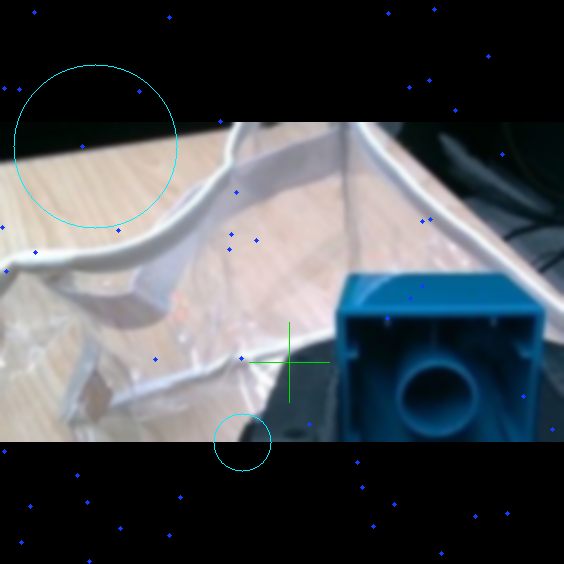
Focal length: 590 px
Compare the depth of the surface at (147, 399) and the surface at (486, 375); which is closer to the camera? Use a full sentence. Of the surface at (147, 399) and the surface at (486, 375), the one in front from the camera's view is the surface at (486, 375).
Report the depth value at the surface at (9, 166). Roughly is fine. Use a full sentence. The range from the camera to the surface at (9, 166) is 56 centimeters.
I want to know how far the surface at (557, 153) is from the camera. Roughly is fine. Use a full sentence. Relative to the camera, the surface at (557, 153) sits at a depth of 147 centimeters.
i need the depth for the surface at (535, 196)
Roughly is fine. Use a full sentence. The surface at (535, 196) has a depth from the camera of 157 centimeters.
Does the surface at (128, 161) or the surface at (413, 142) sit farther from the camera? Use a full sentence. Checking the surface at (128, 161) against the surface at (413, 142), the farther from the camera turns out to be the surface at (413, 142).
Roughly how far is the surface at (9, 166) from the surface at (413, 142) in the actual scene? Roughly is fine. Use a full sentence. The 3D distance between the surface at (9, 166) and the surface at (413, 142) comes to 116 centimeters.
